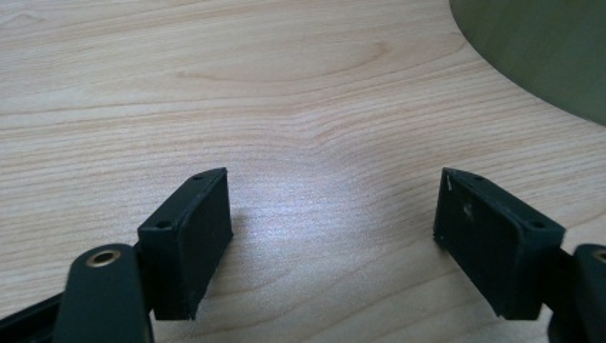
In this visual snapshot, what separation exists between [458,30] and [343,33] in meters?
0.059

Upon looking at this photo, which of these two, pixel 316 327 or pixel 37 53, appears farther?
pixel 37 53

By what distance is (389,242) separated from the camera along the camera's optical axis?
105mm

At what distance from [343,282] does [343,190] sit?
1.26 inches

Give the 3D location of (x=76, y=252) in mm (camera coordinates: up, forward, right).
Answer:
(-27, 102, -75)

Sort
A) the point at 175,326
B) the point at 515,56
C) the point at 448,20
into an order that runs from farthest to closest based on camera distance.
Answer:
the point at 448,20
the point at 515,56
the point at 175,326

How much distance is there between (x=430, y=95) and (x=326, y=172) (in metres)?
0.062

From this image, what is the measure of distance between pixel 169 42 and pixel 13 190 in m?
0.090

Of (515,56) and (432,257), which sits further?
(515,56)

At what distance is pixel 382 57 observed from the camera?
14.7 cm

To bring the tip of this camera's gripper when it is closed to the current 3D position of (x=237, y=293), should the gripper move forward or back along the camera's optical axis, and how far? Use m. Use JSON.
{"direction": "back", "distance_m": 0.017}

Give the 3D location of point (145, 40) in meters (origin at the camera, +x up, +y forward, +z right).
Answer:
(0.064, 0.151, -0.078)

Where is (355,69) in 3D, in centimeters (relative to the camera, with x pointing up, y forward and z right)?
(4.7, 14.3, 2.4)

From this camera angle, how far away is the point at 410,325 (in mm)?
92

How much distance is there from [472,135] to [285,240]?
87 mm

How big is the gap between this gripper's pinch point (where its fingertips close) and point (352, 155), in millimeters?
19

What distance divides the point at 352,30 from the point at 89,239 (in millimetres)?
145

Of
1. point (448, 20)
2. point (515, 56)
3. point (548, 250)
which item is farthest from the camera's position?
point (448, 20)

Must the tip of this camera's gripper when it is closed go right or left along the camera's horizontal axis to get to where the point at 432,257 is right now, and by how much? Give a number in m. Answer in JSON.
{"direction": "right", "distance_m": 0.033}

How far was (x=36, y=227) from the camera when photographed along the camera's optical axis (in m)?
0.106

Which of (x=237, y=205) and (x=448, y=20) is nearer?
(x=237, y=205)

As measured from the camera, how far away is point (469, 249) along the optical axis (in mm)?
78

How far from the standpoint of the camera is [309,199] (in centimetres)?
11.2

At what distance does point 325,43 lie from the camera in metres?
0.152

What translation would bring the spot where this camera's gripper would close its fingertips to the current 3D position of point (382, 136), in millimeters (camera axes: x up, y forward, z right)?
(22, 12, 22)

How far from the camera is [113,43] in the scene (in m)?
0.150

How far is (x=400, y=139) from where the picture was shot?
0.410 feet
